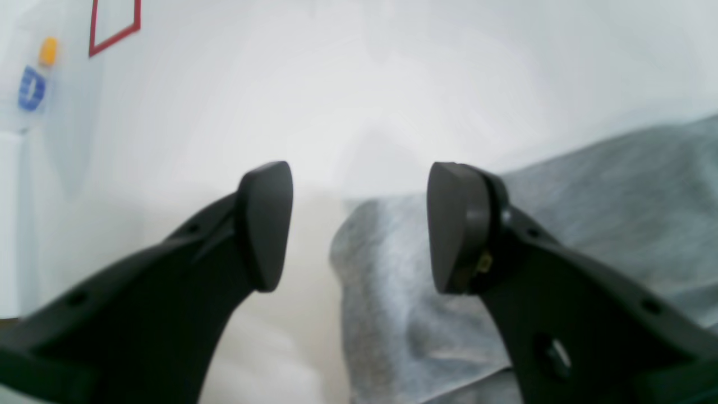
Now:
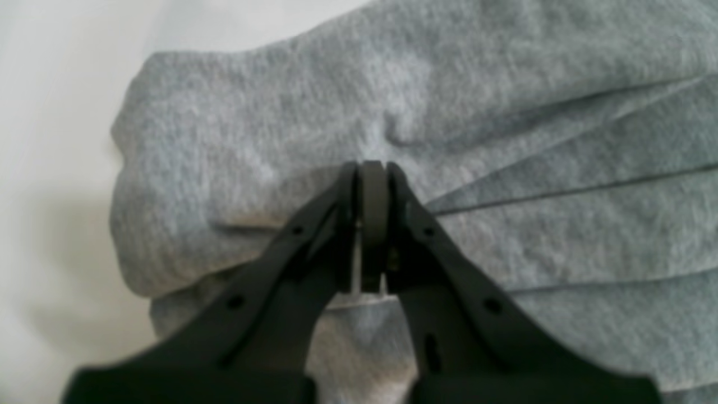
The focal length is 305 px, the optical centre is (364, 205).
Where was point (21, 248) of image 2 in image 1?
[212, 151]
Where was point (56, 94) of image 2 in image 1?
[256, 29]
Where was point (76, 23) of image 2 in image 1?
out of view
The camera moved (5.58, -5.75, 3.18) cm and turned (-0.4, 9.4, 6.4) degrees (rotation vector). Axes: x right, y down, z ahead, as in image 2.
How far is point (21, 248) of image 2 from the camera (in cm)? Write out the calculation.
In image 1: (212, 151)
Lens distortion: too large to triangulate
Estimated depth ≈ 19.5 cm
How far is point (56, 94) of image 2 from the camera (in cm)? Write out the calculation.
In image 1: (256, 29)
Lens distortion: small
Corrected for the turn = (256, 29) rotated by (0.4, -9.4, -6.4) degrees = (174, 29)
Disparity in x = 174 - 56 = 118 px
Pixels from centre = 174 - 364 = -190 px
Depth = (focal length * move right - pixels from centre * move ahead) / disparity = (305 * 5.58 - (-190) * 3.18) / 118 = (1701.9 - (-604.2)) / 118 = 2306.1 / 118 = 19.5 cm
